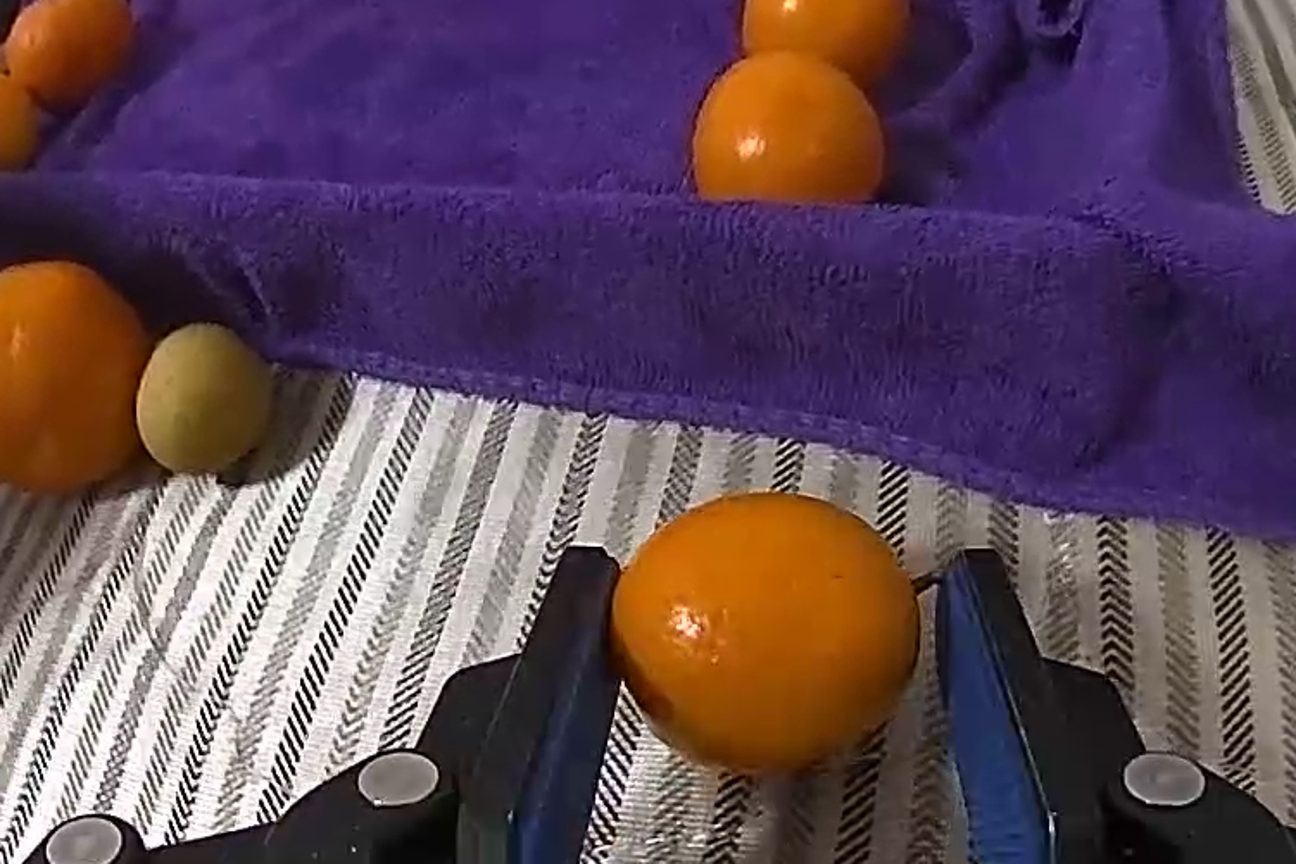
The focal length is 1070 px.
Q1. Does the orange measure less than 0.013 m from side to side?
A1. No.

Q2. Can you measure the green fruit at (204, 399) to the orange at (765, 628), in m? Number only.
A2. 0.109

